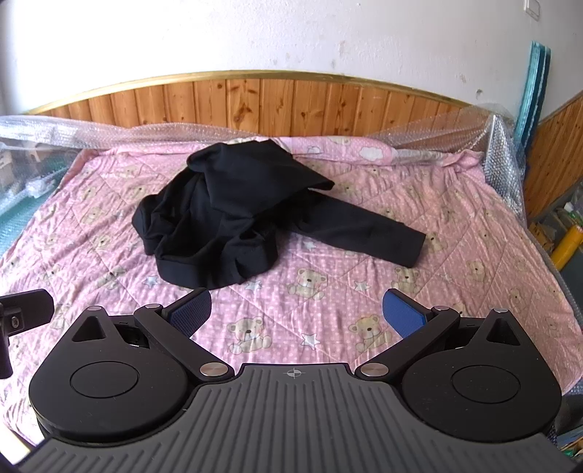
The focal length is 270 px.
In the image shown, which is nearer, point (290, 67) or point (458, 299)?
point (458, 299)

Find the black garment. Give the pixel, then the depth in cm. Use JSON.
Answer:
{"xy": [226, 218], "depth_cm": 47.3}

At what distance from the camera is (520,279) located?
0.460 m

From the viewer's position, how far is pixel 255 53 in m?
0.598

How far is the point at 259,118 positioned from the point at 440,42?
1.947 ft

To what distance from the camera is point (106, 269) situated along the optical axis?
416 mm

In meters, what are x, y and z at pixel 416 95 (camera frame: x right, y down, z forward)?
(0.352, -0.391, 0.681)

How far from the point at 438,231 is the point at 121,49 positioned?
960 mm

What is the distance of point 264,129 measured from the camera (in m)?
0.738

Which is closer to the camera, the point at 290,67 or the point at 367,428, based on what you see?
the point at 367,428

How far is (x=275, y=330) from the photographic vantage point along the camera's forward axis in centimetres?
38.2

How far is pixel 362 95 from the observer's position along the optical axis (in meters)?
0.685

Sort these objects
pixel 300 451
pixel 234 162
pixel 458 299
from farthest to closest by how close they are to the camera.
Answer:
pixel 234 162, pixel 458 299, pixel 300 451

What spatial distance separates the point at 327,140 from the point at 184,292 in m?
0.544

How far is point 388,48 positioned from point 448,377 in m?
0.795

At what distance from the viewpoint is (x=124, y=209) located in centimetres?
52.8

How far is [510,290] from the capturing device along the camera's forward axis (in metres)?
0.438

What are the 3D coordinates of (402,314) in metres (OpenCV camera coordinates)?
(0.047, 0.039, 0.111)
